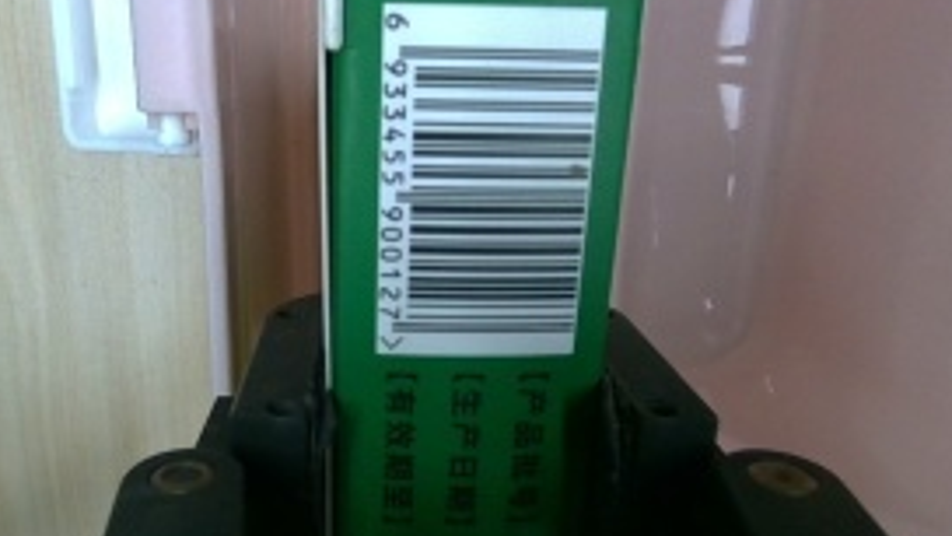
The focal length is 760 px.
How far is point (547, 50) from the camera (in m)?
0.067
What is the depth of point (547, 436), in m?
0.079
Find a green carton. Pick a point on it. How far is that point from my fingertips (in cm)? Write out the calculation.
Where the fingertips would meet: at (433, 351), depth ≈ 11.2 cm
Green carton: at (474, 239), depth ≈ 7.2 cm
Forward = object depth - fingertip depth = 7.2 - 11.2 = -4.0 cm
Right of the fingertips ≈ 0.1 cm
Down from the fingertips ≈ -1.3 cm
Total distance = √(forward² + right² + down²) = √((-4.0)² + 0.1² + (-1.3)²) = 4.2 cm
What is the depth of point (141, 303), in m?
0.246
